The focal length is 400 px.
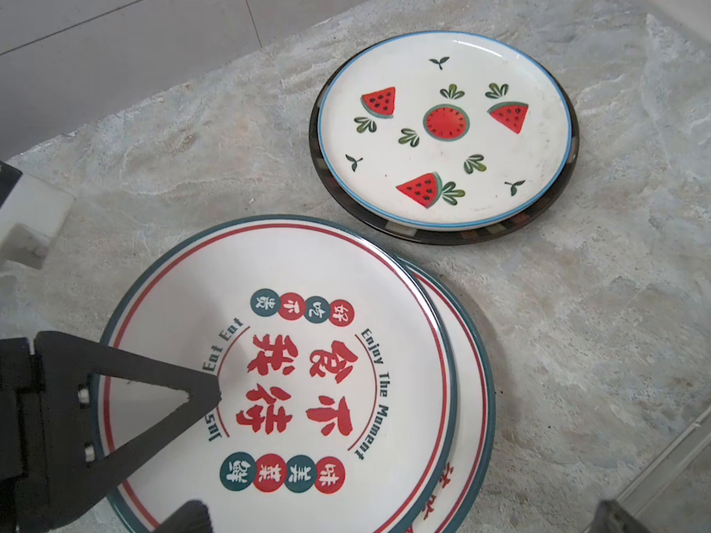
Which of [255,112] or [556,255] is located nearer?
[556,255]

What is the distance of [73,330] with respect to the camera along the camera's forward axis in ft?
1.03

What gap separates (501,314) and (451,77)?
218 mm

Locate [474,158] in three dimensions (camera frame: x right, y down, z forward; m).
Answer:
(0.099, -0.082, 0.325)

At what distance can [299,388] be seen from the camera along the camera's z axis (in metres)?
0.24

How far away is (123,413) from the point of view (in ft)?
0.69

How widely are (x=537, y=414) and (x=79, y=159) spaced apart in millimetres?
442

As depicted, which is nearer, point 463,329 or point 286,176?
point 463,329

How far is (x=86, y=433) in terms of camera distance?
159 millimetres

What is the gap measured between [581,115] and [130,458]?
1.360 ft

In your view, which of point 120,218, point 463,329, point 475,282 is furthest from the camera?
point 120,218

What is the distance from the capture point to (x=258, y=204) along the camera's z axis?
1.152 feet

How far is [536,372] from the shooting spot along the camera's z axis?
258 millimetres

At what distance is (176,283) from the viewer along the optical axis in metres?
0.24

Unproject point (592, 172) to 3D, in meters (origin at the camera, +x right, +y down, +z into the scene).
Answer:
(0.205, -0.074, 0.330)

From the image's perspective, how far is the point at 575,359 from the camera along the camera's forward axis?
0.26 metres

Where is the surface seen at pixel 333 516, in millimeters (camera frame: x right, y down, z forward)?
(-11, 128, 209)

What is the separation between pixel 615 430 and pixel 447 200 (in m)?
0.19

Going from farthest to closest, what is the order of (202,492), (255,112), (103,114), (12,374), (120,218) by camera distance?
1. (103,114)
2. (255,112)
3. (120,218)
4. (202,492)
5. (12,374)

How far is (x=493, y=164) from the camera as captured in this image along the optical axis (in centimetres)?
32.0

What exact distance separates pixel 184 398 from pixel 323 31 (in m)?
0.38

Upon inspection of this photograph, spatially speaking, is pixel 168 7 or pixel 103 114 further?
pixel 103 114

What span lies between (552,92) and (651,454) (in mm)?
272
